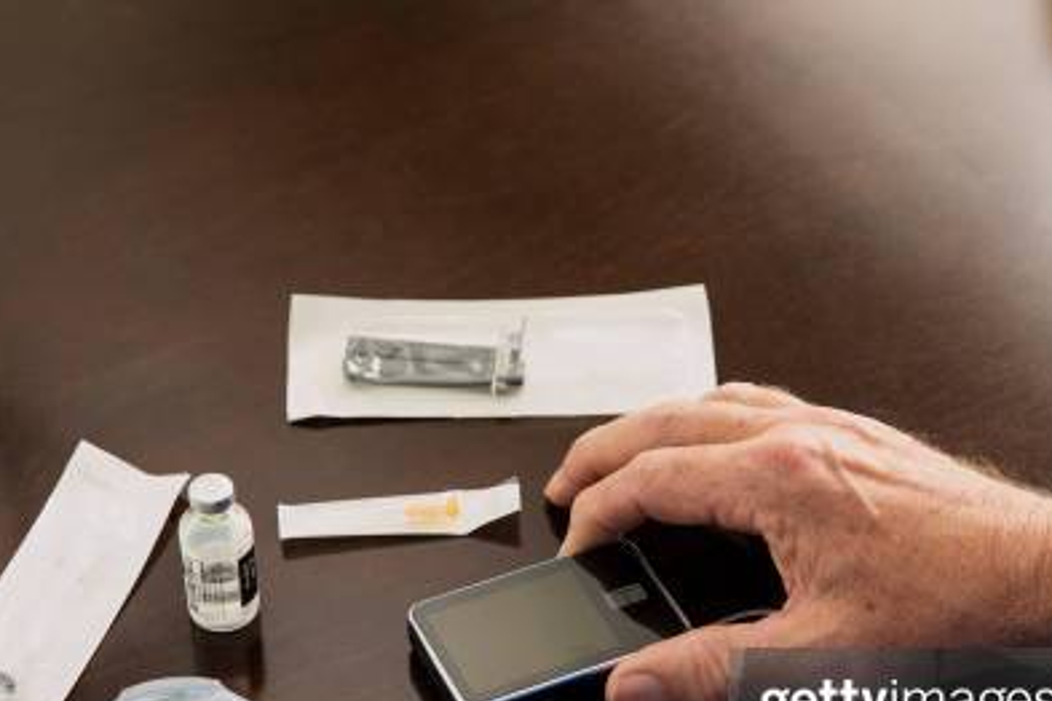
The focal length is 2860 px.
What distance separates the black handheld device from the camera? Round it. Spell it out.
eighty-nine centimetres
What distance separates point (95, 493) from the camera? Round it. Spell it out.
ninety-three centimetres
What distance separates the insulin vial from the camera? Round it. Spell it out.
eighty-eight centimetres
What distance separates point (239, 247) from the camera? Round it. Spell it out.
one hundred two centimetres
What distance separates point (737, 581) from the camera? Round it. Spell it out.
ninety-two centimetres
